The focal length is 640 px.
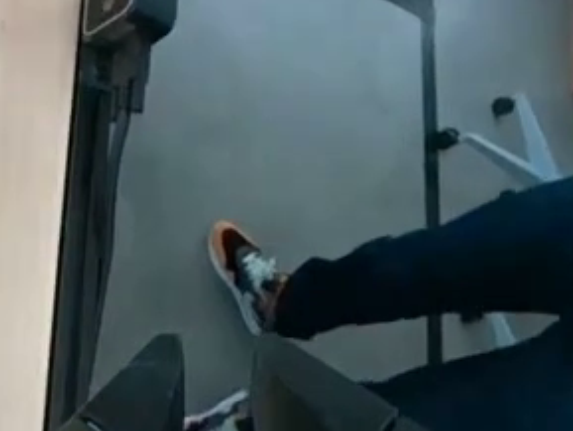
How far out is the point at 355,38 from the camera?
6.106ft

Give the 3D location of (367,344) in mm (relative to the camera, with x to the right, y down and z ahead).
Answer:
(192, 319, 1625)

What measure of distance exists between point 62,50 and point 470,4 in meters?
2.222

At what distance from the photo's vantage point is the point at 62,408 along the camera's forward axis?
0.286 m

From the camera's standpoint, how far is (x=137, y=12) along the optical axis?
29.4 centimetres

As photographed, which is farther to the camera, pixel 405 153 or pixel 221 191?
pixel 405 153

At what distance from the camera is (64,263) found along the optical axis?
0.300 metres

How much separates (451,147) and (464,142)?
1.88 inches

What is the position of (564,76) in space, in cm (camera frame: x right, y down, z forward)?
(102.6, -51.9, 268.1)

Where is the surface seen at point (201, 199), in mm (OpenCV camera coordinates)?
(-187, -34, 1382)

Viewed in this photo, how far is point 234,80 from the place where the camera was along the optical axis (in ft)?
4.968

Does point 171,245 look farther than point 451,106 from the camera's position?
No

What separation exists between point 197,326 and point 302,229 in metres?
0.393

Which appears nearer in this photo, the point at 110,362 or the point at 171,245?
the point at 110,362

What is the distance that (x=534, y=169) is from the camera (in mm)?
2137

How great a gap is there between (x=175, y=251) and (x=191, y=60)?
0.435 meters

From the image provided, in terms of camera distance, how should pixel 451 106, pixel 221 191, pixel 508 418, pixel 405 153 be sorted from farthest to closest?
pixel 451 106 → pixel 405 153 → pixel 221 191 → pixel 508 418

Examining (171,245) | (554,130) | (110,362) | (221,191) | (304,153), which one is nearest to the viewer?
(110,362)

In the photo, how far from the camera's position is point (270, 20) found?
1638 millimetres

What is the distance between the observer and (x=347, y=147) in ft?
5.726

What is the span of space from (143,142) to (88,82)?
1.004 meters

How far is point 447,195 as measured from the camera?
201.9 centimetres

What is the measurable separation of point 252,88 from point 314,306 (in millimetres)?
589
